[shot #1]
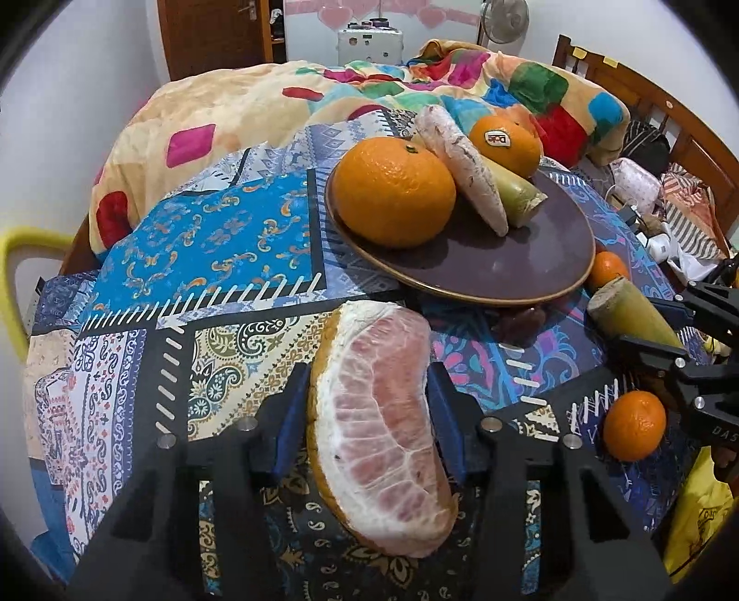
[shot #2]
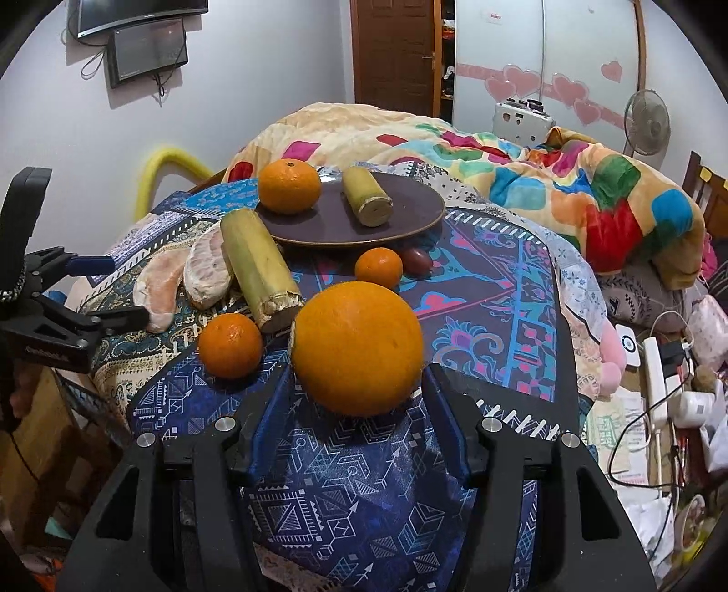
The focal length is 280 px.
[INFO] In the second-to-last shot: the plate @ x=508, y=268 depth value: 15.4 cm.
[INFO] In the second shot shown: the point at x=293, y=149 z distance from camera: 61.8 cm.
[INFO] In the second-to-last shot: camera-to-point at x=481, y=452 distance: 6.7 cm.
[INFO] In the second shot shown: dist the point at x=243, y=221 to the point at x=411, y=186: 20.3 cm.
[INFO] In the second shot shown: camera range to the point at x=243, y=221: 19.2 cm.
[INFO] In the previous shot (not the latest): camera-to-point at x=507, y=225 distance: 16.4 cm.
